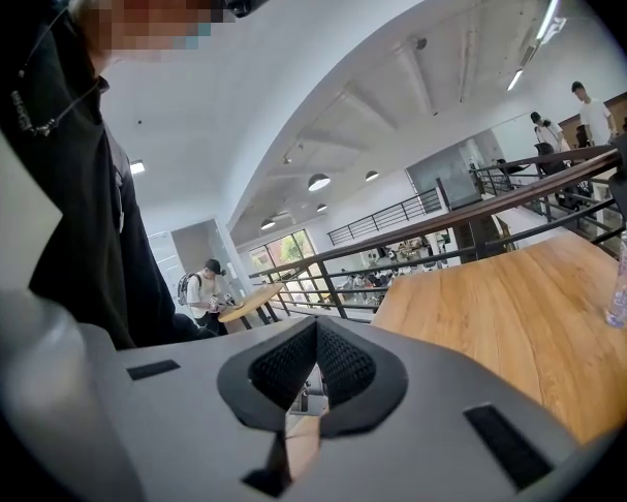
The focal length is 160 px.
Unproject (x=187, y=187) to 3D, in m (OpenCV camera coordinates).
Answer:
(-2.500, -1.223, 2.478)

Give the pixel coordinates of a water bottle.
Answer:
[620, 277]

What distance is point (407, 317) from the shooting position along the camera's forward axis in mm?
516

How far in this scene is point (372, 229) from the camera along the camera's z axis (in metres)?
6.669

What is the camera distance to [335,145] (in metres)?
4.320

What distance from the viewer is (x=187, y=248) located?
2586 mm

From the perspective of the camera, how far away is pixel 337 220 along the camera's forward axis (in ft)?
25.503

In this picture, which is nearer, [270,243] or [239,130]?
[239,130]

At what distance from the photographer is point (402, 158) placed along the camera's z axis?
16.195 ft

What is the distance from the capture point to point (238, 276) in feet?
9.450

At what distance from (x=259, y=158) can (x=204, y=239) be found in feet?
7.364

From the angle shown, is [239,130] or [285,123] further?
[239,130]

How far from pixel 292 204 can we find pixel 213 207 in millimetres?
3892

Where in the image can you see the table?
(525, 304)

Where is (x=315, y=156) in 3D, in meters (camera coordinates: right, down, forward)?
(0.051, -3.041, 4.539)

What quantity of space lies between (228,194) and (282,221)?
352.9 centimetres

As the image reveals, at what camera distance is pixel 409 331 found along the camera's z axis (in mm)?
455

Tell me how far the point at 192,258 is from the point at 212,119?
2537 millimetres

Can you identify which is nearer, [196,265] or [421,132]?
[196,265]
